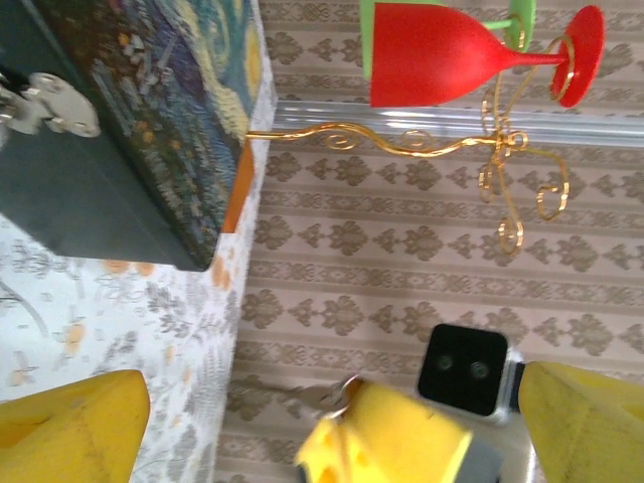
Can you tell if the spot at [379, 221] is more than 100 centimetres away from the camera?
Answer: No.
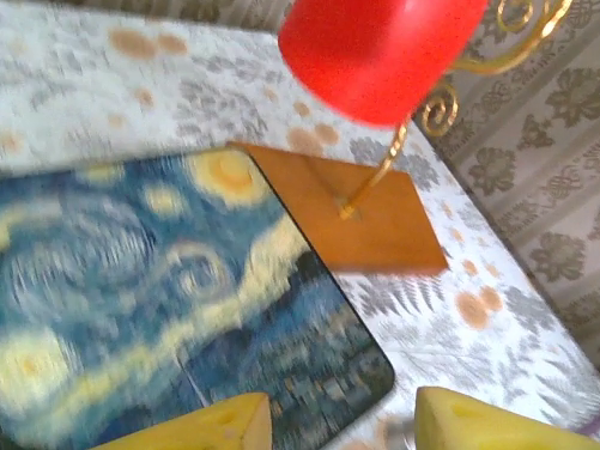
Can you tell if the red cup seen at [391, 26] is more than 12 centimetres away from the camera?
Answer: Yes.
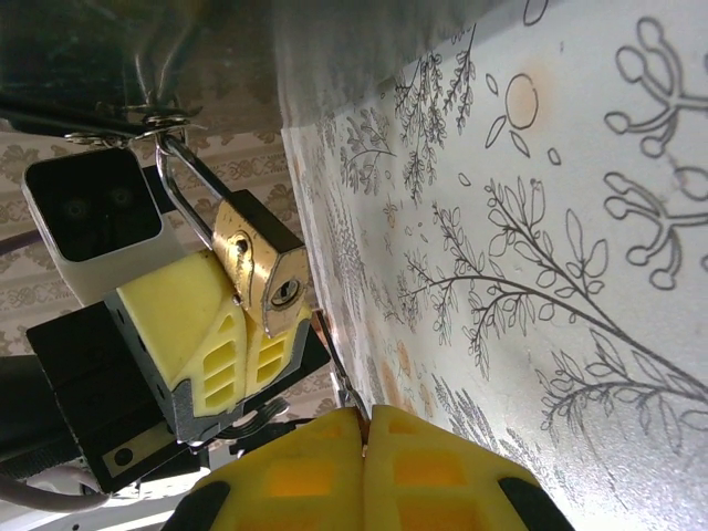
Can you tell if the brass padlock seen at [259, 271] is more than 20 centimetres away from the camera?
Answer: No.
